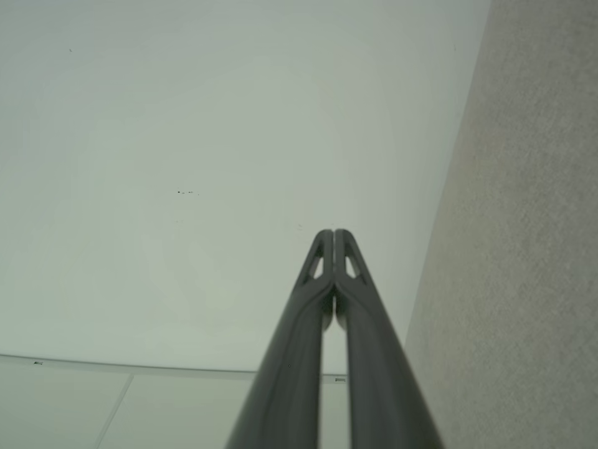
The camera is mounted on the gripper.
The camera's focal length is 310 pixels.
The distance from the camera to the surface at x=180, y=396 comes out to 93 centimetres.
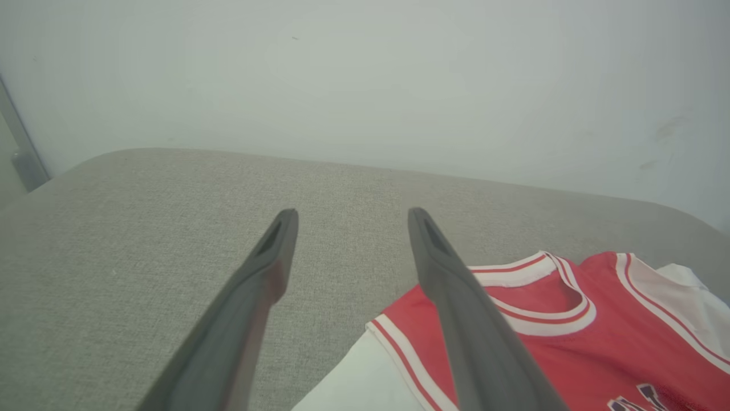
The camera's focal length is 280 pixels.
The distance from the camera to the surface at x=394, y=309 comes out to 23 centimetres.
